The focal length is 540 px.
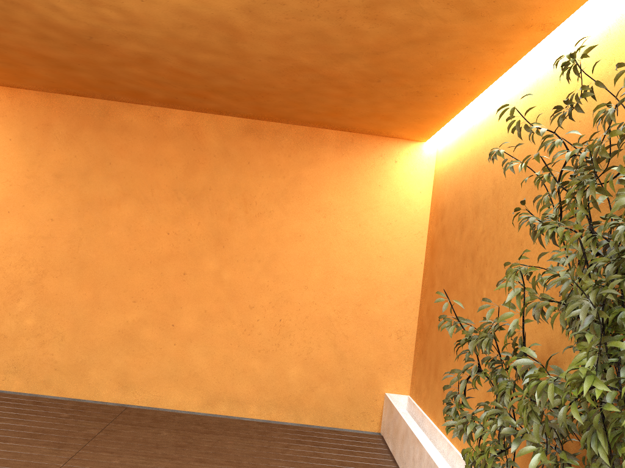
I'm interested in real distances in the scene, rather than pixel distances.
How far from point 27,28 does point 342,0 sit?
2.37 metres

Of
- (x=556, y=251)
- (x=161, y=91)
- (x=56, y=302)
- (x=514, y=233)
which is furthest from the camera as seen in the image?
(x=56, y=302)

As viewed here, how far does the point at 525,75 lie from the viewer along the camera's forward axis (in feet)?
11.5

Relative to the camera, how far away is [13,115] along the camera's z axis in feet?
17.9

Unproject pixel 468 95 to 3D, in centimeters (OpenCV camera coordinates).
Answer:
(117, -104, 405)

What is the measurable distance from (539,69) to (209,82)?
2.56 metres

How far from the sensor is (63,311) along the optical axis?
5.38 metres

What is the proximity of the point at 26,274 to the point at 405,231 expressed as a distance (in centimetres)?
383

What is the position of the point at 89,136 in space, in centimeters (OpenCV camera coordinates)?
(-226, -98, 547)

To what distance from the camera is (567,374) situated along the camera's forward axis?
5.44 feet

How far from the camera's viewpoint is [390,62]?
360 centimetres

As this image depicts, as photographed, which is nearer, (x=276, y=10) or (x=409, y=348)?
(x=276, y=10)

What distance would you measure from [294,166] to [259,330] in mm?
1710

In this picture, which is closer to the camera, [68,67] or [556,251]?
[556,251]

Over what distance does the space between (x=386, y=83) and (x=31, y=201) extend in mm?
3728

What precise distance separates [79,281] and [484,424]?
4.42m

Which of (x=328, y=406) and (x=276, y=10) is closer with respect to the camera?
(x=276, y=10)

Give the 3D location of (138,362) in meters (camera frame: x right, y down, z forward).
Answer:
(-1.73, 1.28, 5.38)

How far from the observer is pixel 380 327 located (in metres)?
5.50

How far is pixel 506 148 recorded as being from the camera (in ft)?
12.1

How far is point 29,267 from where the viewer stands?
5.38 meters

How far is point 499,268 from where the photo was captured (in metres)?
3.55

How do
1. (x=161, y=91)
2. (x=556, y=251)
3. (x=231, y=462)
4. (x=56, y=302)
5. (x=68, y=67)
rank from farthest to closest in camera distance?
(x=56, y=302)
(x=161, y=91)
(x=68, y=67)
(x=231, y=462)
(x=556, y=251)
